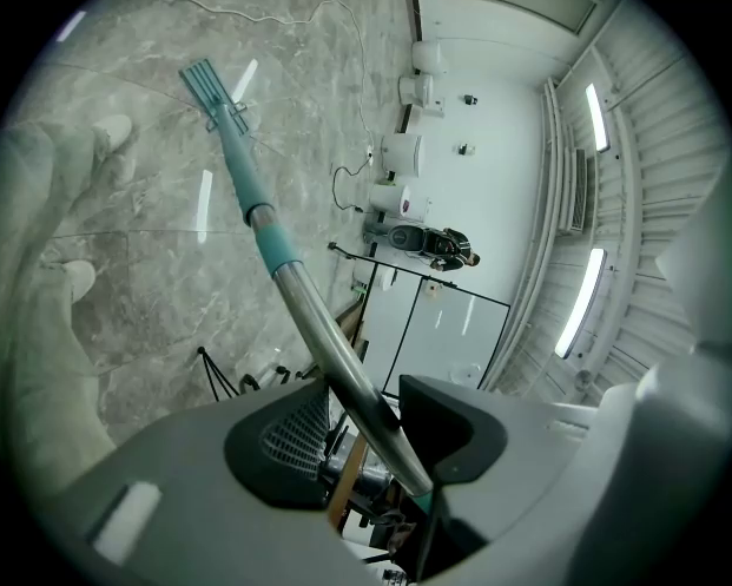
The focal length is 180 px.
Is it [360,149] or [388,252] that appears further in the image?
[388,252]

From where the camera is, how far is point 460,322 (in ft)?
4.866

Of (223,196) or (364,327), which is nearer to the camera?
(223,196)

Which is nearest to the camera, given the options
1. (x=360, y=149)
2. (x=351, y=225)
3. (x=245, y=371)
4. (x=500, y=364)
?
(x=245, y=371)

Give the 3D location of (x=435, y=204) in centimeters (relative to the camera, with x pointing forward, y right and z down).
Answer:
(249.7, 108.0, -137.8)

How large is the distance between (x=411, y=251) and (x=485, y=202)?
5.206ft

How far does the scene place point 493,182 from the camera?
217.0 cm

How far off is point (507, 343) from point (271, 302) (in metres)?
3.163

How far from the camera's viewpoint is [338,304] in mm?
2171

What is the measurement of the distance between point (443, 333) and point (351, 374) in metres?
1.633

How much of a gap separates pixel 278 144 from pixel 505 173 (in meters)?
3.223

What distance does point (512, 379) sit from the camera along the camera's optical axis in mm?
2144

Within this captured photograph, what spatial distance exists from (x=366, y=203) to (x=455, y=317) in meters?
1.599

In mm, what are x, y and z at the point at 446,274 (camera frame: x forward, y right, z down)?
(2662, 1267, -300)

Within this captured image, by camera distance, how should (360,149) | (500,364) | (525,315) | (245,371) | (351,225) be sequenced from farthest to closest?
(500,364) → (525,315) → (351,225) → (360,149) → (245,371)

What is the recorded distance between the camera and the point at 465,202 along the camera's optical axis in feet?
7.778

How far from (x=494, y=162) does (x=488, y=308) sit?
2.509m

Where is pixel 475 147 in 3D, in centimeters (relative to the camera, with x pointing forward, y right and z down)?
(211.4, 176.0, -233.8)

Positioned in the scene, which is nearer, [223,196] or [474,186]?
[223,196]

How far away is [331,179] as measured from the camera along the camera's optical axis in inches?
45.28

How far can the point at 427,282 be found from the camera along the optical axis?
1.506 m

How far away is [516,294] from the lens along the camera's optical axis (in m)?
2.338

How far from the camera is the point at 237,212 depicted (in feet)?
1.932
